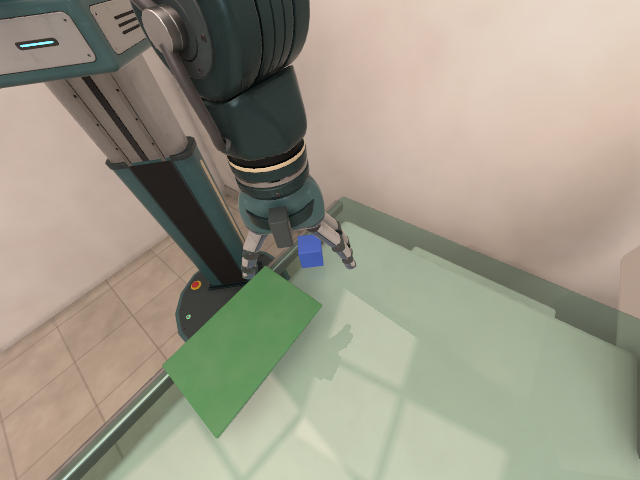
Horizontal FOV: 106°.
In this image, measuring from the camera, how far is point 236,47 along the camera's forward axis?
102 millimetres

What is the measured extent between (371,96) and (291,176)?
69.8 centimetres

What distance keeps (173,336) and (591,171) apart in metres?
1.671

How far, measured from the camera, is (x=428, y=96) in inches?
24.95

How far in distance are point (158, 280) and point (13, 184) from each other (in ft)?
2.440

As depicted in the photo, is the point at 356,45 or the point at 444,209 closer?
the point at 356,45

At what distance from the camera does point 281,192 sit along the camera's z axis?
17.8cm

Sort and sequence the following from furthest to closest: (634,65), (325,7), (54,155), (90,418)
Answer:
(54,155)
(90,418)
(325,7)
(634,65)

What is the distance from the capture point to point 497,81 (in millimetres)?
532

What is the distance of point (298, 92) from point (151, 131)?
0.608 metres

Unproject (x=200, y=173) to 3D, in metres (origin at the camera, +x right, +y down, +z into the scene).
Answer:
(-0.346, -0.192, 0.697)

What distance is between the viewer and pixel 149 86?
0.532 m

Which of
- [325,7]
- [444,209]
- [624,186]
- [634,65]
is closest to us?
[634,65]

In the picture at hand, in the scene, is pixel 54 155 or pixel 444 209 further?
pixel 54 155

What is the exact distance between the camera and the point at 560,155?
0.547m

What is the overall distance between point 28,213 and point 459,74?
1821 millimetres

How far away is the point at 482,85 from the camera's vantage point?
1.810 feet

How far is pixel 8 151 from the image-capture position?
101.8cm

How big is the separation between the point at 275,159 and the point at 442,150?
0.695 m

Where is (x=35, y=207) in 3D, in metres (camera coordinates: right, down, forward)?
(-1.359, -0.155, 1.151)

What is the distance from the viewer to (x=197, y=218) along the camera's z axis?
2.627 feet

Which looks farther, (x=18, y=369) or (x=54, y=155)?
(x=18, y=369)

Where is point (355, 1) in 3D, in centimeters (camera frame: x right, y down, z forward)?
(8.8, -59.2, 59.8)
